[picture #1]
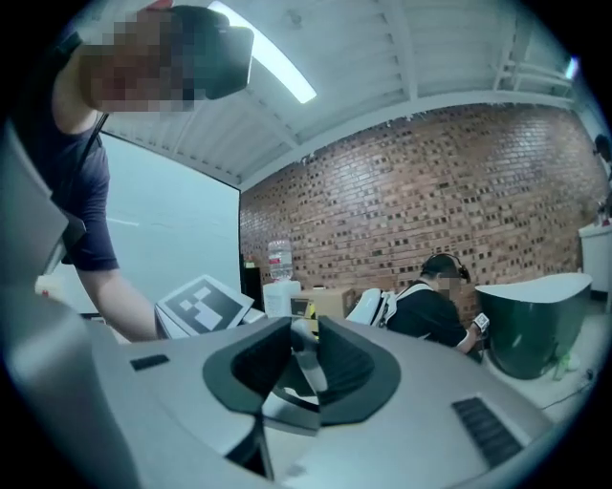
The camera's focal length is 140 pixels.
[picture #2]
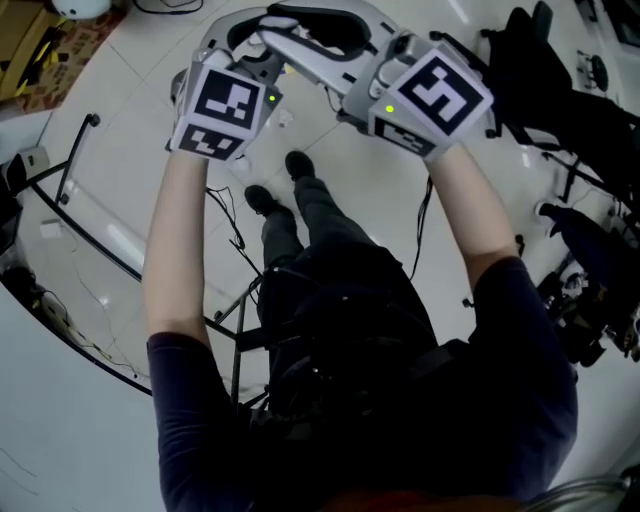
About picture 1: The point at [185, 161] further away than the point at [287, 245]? Yes.
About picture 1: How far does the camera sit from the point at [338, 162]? 1.55m.
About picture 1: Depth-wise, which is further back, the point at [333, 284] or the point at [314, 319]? The point at [333, 284].
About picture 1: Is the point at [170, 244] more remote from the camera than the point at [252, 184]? No.
